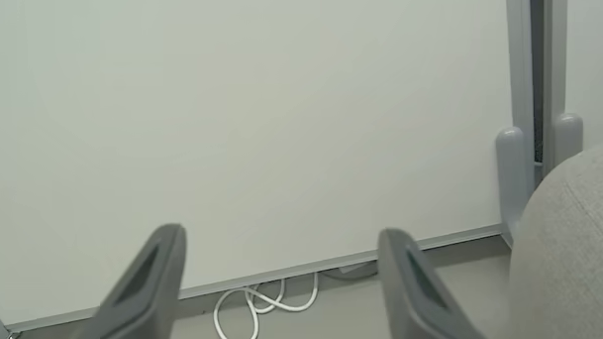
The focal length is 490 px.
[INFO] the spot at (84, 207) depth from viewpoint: 76 cm
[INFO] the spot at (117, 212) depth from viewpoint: 77 cm
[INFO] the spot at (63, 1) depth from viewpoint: 63 cm
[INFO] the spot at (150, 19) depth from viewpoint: 64 cm
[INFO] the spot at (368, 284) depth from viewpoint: 84 cm
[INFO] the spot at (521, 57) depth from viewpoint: 66 cm
